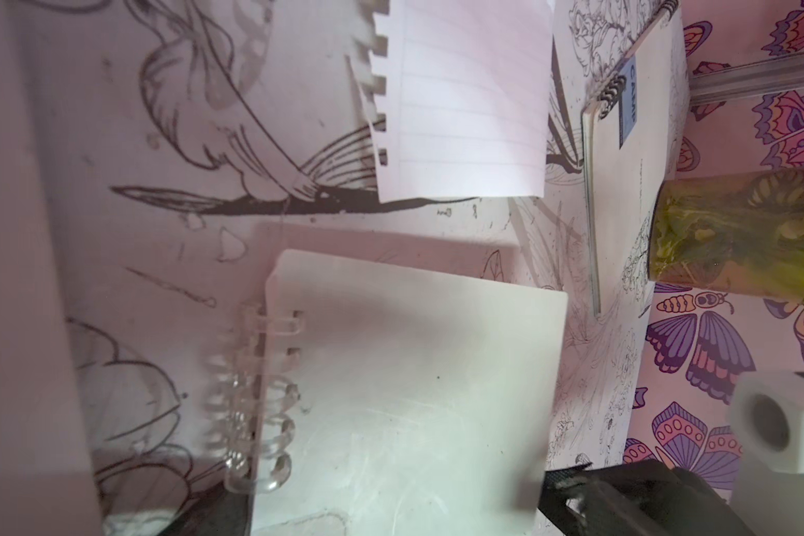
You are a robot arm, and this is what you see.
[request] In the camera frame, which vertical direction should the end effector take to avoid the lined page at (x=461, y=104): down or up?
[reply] Down.
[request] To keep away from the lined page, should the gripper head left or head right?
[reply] Left.
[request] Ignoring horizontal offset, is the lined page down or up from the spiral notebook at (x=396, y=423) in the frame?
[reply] Up.
